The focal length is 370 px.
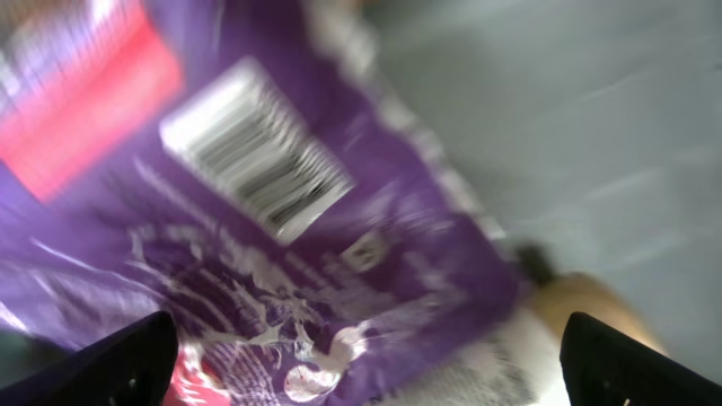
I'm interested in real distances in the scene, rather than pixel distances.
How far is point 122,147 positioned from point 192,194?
0.058 feet

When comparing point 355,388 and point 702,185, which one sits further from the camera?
point 702,185

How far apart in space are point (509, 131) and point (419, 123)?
0.124ft

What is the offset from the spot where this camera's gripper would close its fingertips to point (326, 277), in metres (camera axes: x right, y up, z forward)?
(-0.009, 0.014, 0.003)

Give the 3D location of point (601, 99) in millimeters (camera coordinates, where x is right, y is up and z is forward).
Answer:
(98, 43, 148)

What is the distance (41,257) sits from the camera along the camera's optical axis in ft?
0.302

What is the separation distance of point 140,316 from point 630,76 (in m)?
0.193

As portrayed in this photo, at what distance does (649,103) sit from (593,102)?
0.85 inches

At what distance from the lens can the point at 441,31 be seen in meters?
0.148

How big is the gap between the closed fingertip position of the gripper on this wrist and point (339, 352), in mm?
16

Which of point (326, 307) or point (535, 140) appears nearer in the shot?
point (326, 307)

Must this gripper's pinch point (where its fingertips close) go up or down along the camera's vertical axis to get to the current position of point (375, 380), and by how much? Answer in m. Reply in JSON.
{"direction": "down", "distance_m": 0.020}

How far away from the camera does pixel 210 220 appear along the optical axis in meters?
0.088

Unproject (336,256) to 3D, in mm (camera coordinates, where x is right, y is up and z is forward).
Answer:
(-7, -14, 96)

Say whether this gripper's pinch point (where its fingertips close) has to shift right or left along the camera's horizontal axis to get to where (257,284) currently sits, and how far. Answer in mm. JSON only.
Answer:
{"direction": "left", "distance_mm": 26}

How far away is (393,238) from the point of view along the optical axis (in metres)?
0.096

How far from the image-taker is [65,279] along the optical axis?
0.311ft

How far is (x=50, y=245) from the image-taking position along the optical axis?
0.090 meters

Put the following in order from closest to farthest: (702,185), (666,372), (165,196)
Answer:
(666,372) → (165,196) → (702,185)

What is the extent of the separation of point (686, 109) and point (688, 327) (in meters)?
0.092

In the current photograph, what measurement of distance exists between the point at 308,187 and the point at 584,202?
12.6 cm

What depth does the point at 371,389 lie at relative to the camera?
111 mm

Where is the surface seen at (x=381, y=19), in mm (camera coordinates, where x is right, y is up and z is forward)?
(8, 74, 146)

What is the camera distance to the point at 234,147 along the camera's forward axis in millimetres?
82

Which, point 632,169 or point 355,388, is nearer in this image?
point 355,388

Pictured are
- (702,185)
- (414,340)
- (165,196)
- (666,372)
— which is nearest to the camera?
(666,372)

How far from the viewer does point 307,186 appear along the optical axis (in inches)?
3.45
